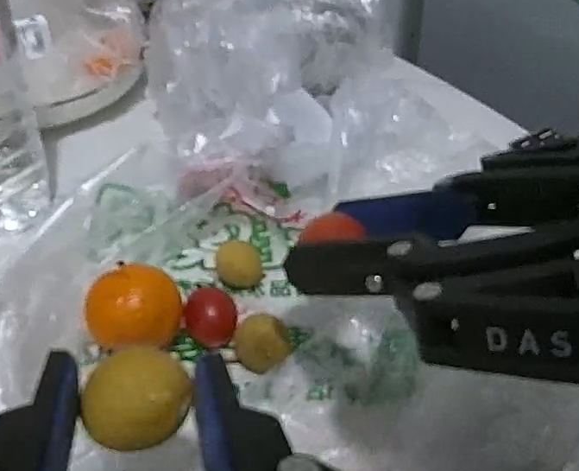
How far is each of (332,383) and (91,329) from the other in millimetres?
113

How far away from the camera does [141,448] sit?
0.112 m

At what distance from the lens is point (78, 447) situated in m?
0.195

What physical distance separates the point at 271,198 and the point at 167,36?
0.368 ft

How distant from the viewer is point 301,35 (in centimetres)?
29.6

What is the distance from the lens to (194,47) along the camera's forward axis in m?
0.284

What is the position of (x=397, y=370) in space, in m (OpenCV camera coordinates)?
(0.054, 0.063, 0.247)

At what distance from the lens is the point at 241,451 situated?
8.6 cm

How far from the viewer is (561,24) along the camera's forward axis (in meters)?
0.504

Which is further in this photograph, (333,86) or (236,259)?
(333,86)

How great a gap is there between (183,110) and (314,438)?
7.52 inches

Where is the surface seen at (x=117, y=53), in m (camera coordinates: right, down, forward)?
(-0.128, -0.144, 0.380)

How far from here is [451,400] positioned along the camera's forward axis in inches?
9.32

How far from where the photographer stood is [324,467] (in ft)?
0.267

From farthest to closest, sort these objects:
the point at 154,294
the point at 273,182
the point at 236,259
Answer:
the point at 273,182 > the point at 236,259 > the point at 154,294

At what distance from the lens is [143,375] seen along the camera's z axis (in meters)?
0.111

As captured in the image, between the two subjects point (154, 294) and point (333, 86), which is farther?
point (333, 86)

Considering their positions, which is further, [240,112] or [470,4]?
[470,4]

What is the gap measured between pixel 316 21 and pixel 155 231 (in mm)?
150

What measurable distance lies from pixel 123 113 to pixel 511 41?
454 millimetres

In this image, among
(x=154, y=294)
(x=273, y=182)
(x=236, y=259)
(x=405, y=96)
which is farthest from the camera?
(x=405, y=96)

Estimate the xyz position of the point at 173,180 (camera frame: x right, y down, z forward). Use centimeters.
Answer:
(-6.3, -3.1, 28.6)

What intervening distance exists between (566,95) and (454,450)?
47.6 cm
